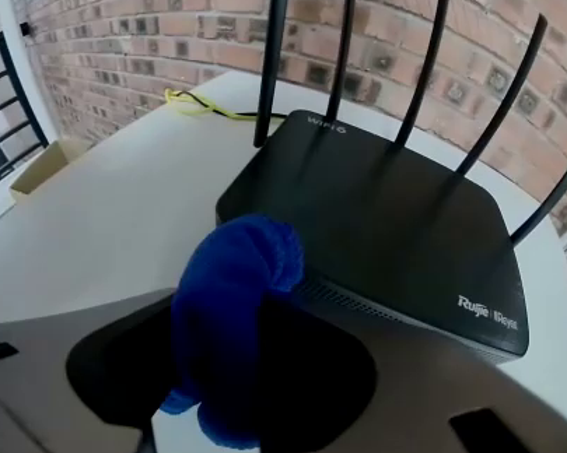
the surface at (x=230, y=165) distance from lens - 20 centimeters
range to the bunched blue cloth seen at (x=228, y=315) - 8 centimeters
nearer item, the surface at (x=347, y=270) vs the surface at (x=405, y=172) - the surface at (x=347, y=270)
